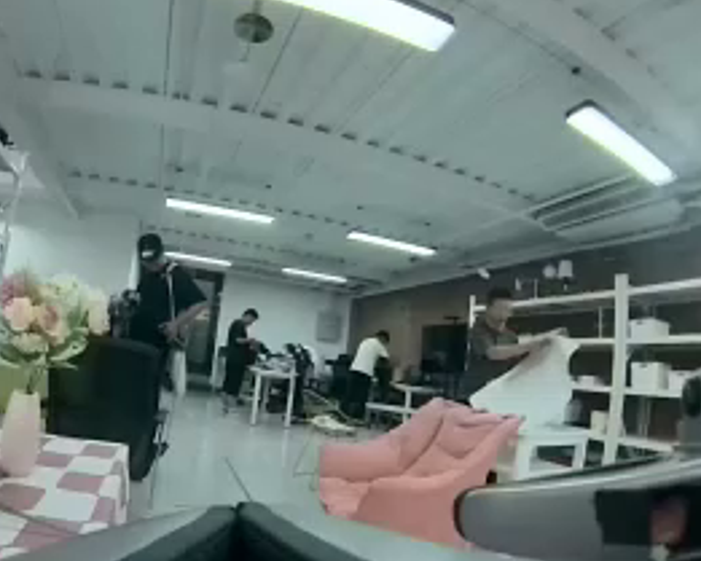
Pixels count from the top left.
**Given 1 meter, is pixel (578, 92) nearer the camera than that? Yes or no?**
No

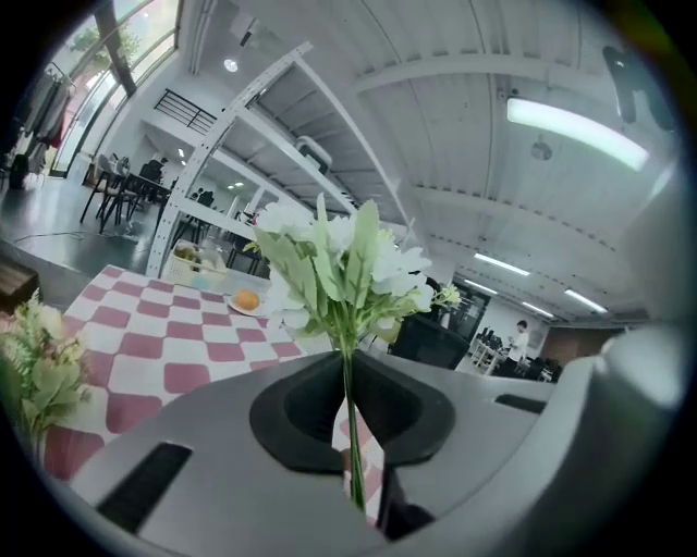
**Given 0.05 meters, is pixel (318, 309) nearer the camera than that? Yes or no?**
No

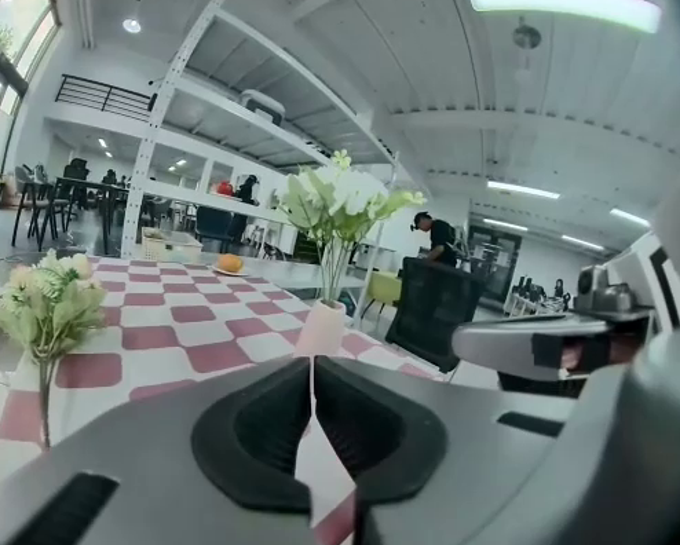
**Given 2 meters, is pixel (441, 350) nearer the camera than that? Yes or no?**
Yes

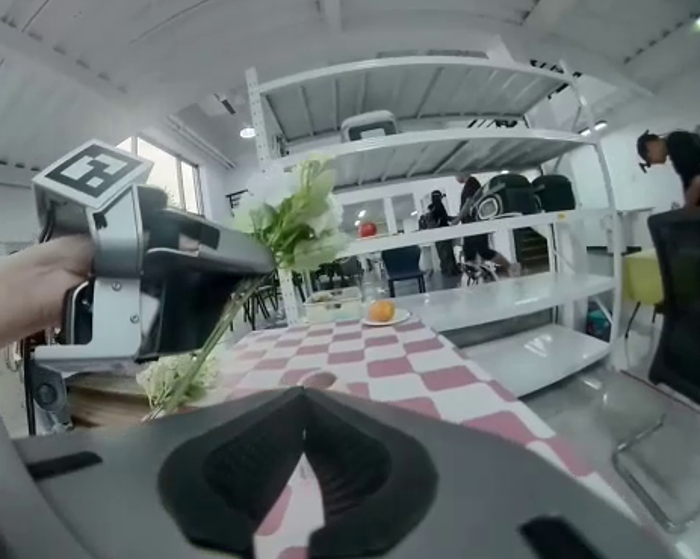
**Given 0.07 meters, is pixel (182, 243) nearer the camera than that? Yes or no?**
No

